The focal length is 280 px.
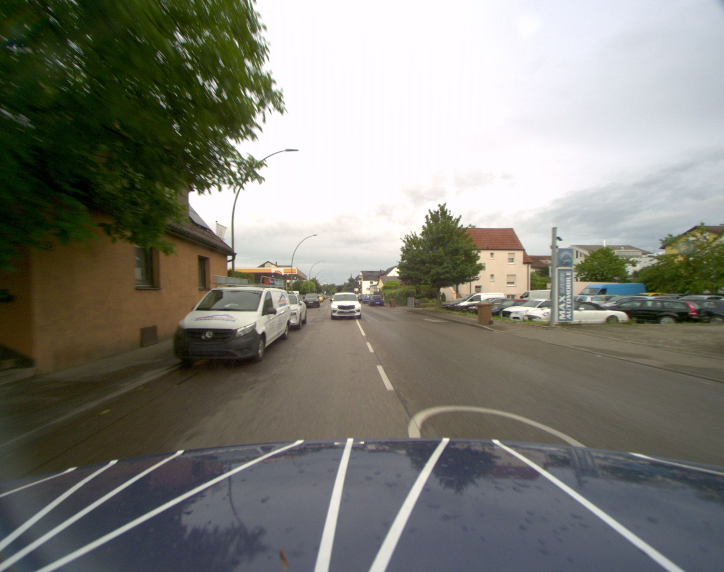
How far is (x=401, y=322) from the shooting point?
17087mm

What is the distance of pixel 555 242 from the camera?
1297 centimetres

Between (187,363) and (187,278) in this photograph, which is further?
(187,278)

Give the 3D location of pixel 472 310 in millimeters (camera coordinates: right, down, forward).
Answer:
(8170, 1872, 21374)

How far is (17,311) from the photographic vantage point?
4.91 m

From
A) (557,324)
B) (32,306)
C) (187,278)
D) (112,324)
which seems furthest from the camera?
(557,324)

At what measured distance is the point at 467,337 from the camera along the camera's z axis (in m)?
11.3

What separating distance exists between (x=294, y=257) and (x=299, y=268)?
10391mm

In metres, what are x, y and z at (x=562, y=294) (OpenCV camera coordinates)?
(9.20, 0.42, 13.39)

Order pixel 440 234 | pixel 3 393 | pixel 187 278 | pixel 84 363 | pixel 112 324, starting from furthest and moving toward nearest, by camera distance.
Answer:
pixel 440 234
pixel 187 278
pixel 112 324
pixel 84 363
pixel 3 393

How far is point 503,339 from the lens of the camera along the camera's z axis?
11.0 m

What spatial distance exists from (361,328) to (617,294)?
28.6 metres

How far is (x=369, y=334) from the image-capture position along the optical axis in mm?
11660

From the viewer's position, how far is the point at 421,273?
2485cm

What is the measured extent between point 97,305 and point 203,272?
244 inches

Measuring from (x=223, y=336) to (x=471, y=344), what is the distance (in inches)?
304

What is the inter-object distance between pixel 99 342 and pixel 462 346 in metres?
9.95

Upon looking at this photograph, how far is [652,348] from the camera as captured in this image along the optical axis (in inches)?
363

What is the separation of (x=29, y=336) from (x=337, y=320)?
45.2 feet

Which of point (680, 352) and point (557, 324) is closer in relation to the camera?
point (680, 352)

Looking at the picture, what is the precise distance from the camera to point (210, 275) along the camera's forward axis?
41.6ft

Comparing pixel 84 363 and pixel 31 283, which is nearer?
pixel 31 283

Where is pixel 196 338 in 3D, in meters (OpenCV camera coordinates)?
(-3.47, 1.11, 5.76)
